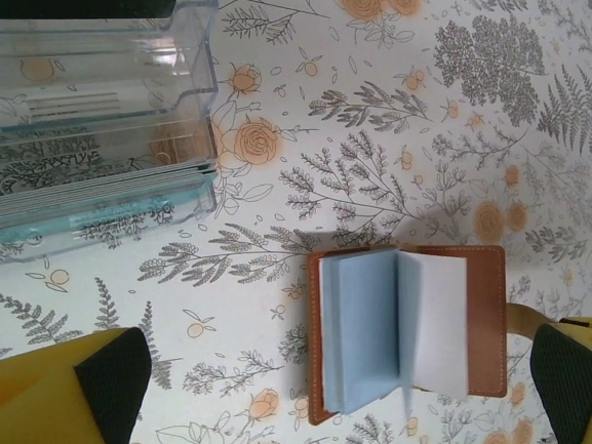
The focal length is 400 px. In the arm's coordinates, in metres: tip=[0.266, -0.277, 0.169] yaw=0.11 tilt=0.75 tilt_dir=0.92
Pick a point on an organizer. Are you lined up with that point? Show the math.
Organizer: pixel (108, 147)
Going straight down, the gripper lands at: (191, 276)
Error right in the image ≈ -0.043 m
Error up in the image ≈ 0.070 m
Image right, in the arm's axes = (cos(yaw), sin(yaw)) = (cos(0.11), sin(0.11)) = (0.994, 0.110)
Image up, in the arm's axes = (-sin(yaw), cos(yaw)) = (-0.110, 0.994)
Move = error right × image right + error up × image up = -0.043 × (0.994, 0.110) + 0.070 × (-0.110, 0.994) = (-0.050, 0.065) m
Target = tip + move = (0.266, -0.277) + (-0.050, 0.065) = (0.216, -0.212) m
Distance to move = √((-0.050)² + 0.065²) = 0.082 m
Lined up (within 0.02 m)? 0.082 ≥ 0.02, so no
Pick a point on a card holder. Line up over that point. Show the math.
Card holder: pixel (486, 265)
Going straight down, the gripper lands at: (191, 276)
Error right in the image ≈ 0.169 m
Error up in the image ≈ 0.000 m
Image right, in the arm's axes = (cos(yaw), sin(yaw)) = (cos(0.11), sin(0.11)) = (0.994, 0.110)
Image up, in the arm's axes = (-sin(yaw), cos(yaw)) = (-0.110, 0.994)
Move = error right × image right + error up × image up = 0.169 × (0.994, 0.110) + 0.000 × (-0.110, 0.994) = (0.168, 0.019) m
Target = tip + move = (0.266, -0.277) + (0.168, 0.019) = (0.434, -0.258) m
Distance to move = √(0.168² + 0.019²) = 0.169 m
Lined up before moving (within 0.02 m)? 0.169 ≥ 0.02, so no
